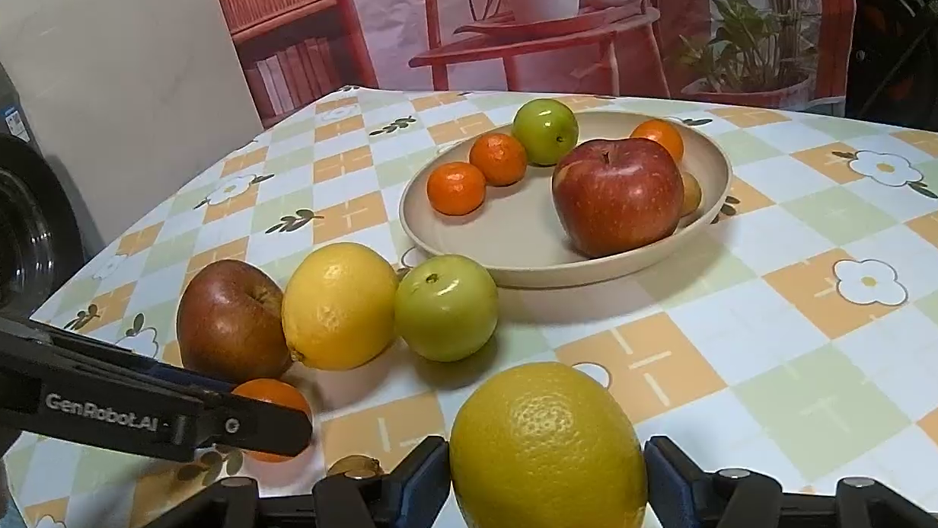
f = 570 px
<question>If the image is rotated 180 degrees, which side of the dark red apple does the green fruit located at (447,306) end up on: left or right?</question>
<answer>Left.</answer>
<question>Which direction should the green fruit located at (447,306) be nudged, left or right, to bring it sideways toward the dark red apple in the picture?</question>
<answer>Left.</answer>
